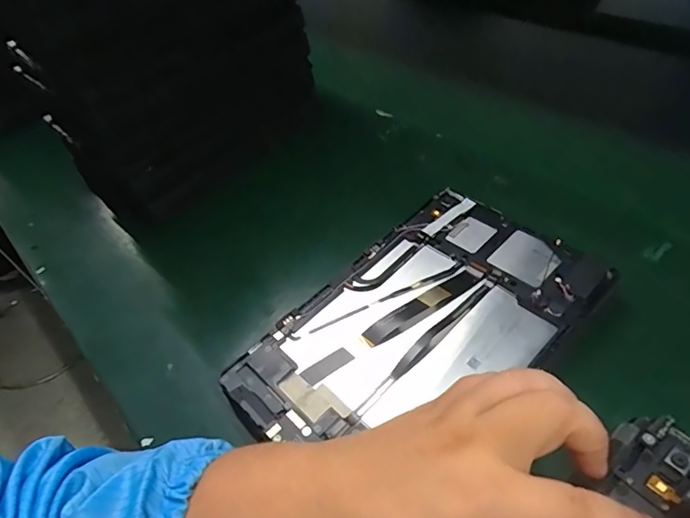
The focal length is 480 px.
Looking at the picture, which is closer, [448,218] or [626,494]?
[626,494]

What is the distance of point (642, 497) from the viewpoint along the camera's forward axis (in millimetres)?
194

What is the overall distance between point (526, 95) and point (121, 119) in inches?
39.04

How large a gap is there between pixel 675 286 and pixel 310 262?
2.724 ft

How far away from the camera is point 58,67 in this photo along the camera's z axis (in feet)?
1.310

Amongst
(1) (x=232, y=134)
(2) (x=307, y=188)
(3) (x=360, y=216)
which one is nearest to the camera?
(1) (x=232, y=134)

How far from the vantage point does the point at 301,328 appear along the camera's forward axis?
33.3 cm

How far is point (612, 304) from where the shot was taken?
0.313 meters

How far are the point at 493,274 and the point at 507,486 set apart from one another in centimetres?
17.6

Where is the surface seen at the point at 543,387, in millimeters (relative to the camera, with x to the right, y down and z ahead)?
(82, 53, 197)

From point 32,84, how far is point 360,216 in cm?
81.9

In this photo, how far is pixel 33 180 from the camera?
71.1cm

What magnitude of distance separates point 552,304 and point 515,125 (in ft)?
3.197

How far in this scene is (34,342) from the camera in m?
1.315

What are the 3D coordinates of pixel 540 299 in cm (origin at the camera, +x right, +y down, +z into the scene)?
(13.0, 2.7, 31.8)

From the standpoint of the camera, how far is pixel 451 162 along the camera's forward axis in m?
1.215

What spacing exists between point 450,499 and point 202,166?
1.529 feet

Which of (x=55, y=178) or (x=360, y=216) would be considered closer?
(x=55, y=178)

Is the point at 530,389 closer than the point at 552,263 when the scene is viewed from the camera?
Yes

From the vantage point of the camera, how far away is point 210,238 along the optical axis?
0.895 meters

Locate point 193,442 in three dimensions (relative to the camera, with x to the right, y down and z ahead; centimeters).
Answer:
(-8.5, 10.3, 26.8)

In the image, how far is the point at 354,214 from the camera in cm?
117.0

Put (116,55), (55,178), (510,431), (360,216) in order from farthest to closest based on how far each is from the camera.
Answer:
(360,216) → (55,178) → (116,55) → (510,431)
